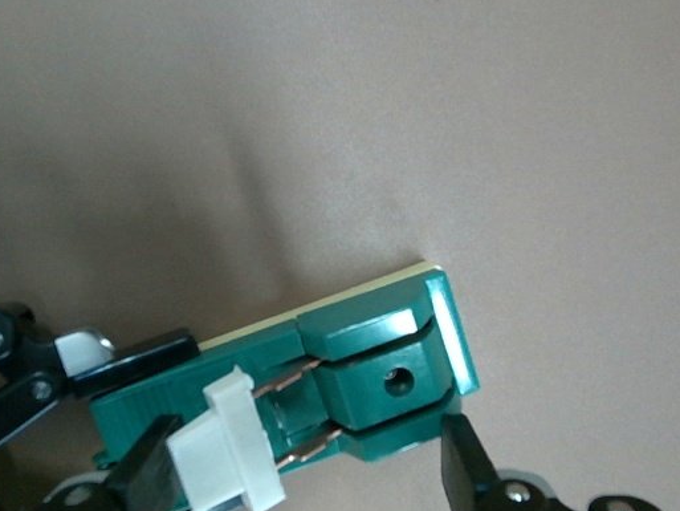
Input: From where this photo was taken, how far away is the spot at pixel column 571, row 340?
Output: I'd estimate 20.4 cm.
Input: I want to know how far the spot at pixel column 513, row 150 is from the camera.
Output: Maybe 19.4 cm.
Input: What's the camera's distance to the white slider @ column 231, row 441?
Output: Looks like 14.1 cm.
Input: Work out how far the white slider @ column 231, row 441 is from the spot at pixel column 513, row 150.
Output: Estimated: 14.2 cm.
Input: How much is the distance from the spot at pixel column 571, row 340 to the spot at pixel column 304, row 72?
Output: I get 14.7 cm.
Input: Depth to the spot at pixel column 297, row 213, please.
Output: 18.7 cm.
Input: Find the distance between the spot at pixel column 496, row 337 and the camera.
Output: The spot at pixel column 496, row 337 sits about 20.0 cm away.
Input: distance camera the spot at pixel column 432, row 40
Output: I'd estimate 18.7 cm.
